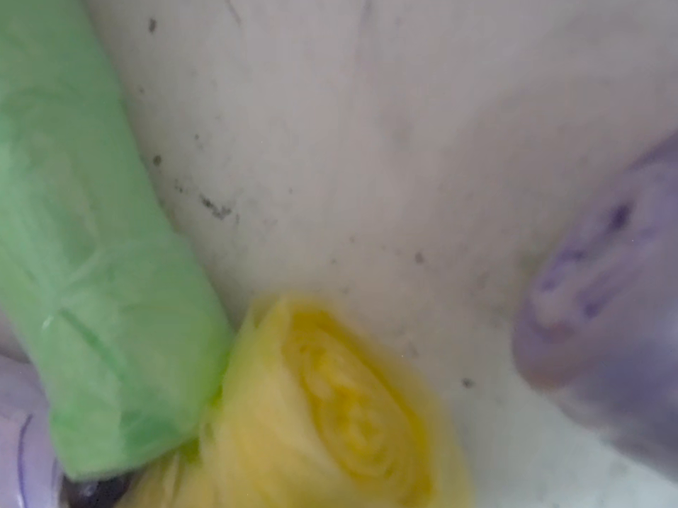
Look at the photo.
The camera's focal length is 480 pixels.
[request] More than 10 centimetres between the camera and the green roll at pixel [8, 165]?
[reply] No.
[request] From this vantage point, how far off is the point at [295, 257] (centimetres)? Tell me briefly.
[reply] The depth is 9.3 centimetres.
[request] Give me the range from the camera to the point at [326, 200]. I need it in centimetres. Tell me briefly.
[reply] Its depth is about 8.9 centimetres.
